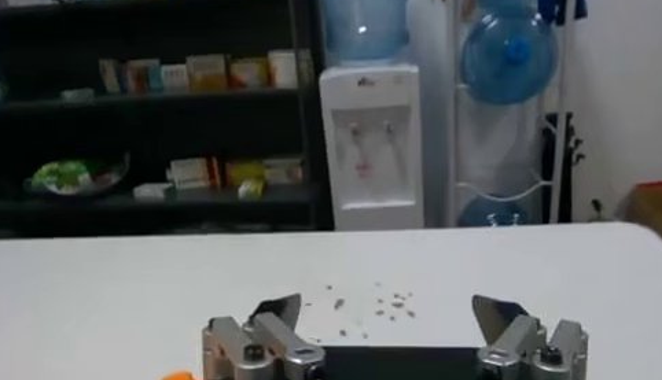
Could you tell me how far apart point (298,183) and point (528,221) really are? (in metres)

0.86

Could you tell me how far apart point (180,113) and point (661,243) really are? (in metres)

1.73

Could you tell me how far apart point (327,98) and point (379,39) really are? (in metres)

0.25

distance from camera to point (379,39)? (in metres)

1.38

Give me the depth of point (180,113). (in metres)

1.85

the depth at point (528,221)? (in metres)

1.54

Give me the depth of point (327,98). (in metres)

1.36

What distance is point (661,243) from the camera at? (in metres)

0.45

